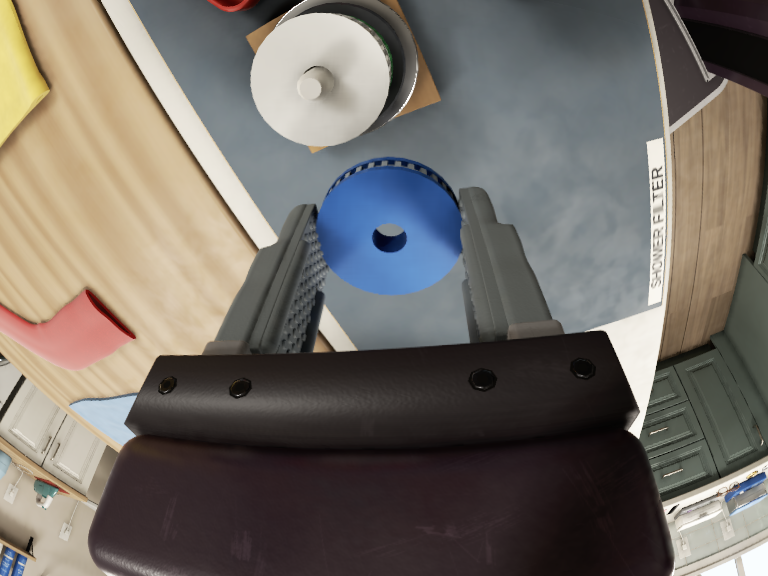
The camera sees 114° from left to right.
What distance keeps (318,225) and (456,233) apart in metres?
0.051

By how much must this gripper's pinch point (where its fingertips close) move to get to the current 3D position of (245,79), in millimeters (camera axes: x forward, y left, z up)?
(48, 86, 101)

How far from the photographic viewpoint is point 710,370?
1459mm

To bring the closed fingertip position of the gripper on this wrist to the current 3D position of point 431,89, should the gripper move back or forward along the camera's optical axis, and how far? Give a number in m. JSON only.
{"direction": "forward", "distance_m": 0.034}

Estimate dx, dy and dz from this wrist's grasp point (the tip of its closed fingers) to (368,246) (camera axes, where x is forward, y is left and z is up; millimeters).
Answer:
(-5, 9, -9)

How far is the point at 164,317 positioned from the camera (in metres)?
0.353

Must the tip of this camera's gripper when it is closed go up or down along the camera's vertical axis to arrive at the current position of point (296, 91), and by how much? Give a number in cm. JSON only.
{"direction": "up", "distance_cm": 5.3}

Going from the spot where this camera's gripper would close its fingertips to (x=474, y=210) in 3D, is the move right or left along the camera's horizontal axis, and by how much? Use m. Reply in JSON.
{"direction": "right", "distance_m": 0.027}

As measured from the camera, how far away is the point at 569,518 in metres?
0.040

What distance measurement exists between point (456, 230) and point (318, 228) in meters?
0.051

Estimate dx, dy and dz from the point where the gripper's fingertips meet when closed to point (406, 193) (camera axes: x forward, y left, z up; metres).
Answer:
(-0.020, -0.005, 0.008)

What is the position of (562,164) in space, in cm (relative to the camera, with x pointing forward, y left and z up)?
(22.4, -11.6, 8.0)

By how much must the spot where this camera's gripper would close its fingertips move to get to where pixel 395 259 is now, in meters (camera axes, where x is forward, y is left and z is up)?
(-0.002, -0.002, -0.014)

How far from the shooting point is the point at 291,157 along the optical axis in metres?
0.233

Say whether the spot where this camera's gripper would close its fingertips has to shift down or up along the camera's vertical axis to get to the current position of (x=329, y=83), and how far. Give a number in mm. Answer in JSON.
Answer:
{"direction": "up", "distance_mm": 50}

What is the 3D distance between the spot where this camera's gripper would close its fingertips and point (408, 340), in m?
0.200

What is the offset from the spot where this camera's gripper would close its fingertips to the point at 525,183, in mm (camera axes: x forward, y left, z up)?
(84, -90, 44)

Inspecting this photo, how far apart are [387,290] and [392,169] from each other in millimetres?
53

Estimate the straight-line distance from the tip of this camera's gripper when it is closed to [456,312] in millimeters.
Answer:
177

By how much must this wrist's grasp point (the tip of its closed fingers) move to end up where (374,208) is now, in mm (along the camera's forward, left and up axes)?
(-16, 6, 4)
